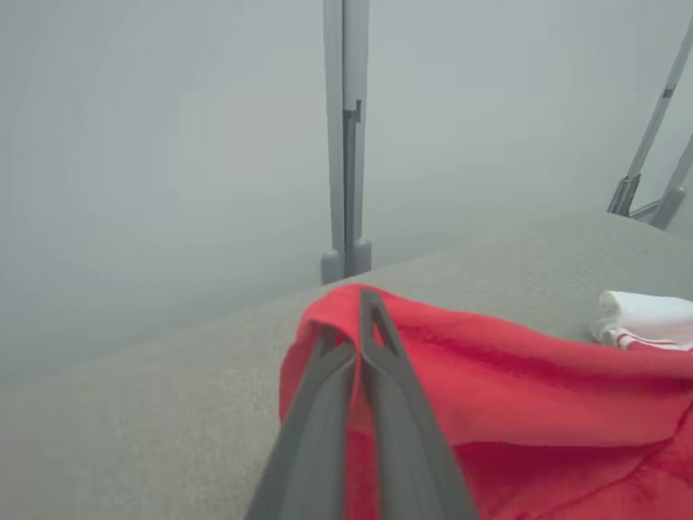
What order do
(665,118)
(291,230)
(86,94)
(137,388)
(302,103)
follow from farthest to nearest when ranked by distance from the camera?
(665,118) → (291,230) → (302,103) → (86,94) → (137,388)

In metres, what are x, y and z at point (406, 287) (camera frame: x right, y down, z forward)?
(0.065, 0.030, 0.381)

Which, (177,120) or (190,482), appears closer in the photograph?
(190,482)

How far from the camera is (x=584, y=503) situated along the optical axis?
0.175m

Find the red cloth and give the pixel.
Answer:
(552, 404)

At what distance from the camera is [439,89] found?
2.085 feet

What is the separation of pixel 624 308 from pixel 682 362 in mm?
67

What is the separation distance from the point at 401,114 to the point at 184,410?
56.3cm

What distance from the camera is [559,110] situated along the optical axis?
79.4cm

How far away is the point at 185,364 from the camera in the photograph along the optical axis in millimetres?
301

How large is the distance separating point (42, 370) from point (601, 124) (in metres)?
1.284

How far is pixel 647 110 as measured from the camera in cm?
94.3

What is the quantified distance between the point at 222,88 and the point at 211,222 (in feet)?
0.619

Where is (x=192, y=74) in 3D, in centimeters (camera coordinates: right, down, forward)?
(-19.1, -23.1, 45.5)

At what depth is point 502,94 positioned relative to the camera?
703 mm

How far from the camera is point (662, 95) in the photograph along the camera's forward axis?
93.9 centimetres

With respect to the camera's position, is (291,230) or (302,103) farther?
(291,230)

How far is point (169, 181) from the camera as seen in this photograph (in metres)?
0.501
